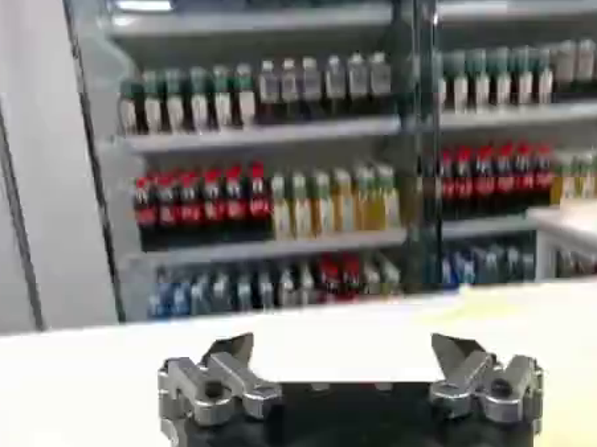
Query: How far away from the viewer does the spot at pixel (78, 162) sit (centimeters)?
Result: 195 centimetres
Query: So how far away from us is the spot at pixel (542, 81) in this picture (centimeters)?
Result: 141 centimetres
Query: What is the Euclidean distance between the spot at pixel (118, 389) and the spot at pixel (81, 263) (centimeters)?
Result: 178 centimetres
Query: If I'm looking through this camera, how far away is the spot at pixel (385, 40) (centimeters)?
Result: 140 centimetres
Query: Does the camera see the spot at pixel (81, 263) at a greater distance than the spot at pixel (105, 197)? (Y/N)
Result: Y
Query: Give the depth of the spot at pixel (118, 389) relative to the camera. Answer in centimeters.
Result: 45 centimetres
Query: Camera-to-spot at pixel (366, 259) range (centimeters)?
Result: 149 centimetres
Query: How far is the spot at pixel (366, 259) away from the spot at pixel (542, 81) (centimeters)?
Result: 83 centimetres
